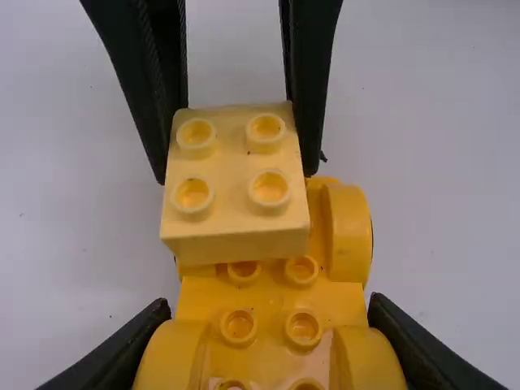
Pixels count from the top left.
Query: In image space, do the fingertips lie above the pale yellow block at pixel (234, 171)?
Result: no
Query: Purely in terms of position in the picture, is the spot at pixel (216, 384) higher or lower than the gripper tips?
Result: lower
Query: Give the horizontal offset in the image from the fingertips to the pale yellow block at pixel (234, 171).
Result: left: 8 mm
